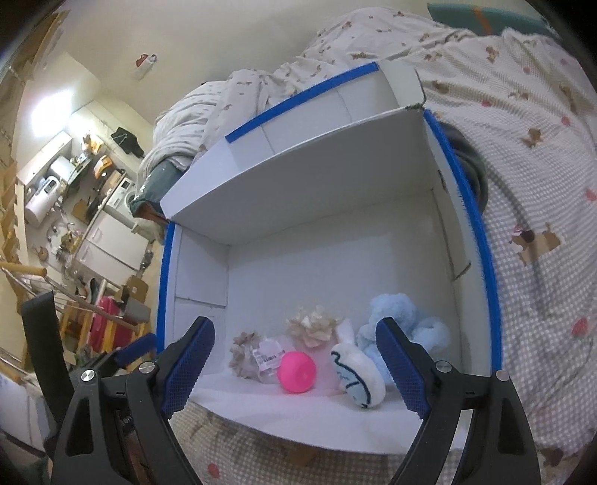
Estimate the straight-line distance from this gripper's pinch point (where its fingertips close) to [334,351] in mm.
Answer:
74

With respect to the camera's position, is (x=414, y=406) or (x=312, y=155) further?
(x=312, y=155)

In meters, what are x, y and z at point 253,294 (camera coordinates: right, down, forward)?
(-0.063, 0.051, 0.326)

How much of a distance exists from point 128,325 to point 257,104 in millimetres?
1540

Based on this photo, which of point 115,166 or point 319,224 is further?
point 115,166

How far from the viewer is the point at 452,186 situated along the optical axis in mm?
120

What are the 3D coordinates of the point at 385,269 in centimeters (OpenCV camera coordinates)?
(9.5, 1.1, 23.3)

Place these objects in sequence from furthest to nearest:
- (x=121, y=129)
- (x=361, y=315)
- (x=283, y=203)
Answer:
(x=121, y=129), (x=283, y=203), (x=361, y=315)

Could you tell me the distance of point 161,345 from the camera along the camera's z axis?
23.9 centimetres

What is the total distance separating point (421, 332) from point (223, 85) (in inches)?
57.49

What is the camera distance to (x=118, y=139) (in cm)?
207.2

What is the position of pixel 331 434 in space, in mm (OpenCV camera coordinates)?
(24, 119, 121)

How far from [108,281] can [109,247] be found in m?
0.404

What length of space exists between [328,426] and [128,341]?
174.3 cm

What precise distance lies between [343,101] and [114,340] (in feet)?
5.943

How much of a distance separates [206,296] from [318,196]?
8.46 inches

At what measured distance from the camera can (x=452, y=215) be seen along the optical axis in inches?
6.52

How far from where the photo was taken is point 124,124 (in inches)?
85.79

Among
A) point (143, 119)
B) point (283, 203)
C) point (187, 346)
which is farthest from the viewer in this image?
point (143, 119)

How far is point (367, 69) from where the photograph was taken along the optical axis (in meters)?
0.269

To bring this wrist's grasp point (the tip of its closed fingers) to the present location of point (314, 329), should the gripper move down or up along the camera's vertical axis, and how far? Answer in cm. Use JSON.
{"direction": "down", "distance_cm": 3.4}

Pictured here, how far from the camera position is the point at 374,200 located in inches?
9.94

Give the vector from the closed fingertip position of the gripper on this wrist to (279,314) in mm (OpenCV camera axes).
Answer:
(-24, 35, 162)

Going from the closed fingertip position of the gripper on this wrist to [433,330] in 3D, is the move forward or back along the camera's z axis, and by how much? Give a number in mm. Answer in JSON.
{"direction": "forward", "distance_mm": 20}

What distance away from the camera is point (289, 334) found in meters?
0.273

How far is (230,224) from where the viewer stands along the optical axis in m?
0.311

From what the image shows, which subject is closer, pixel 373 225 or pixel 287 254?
pixel 373 225
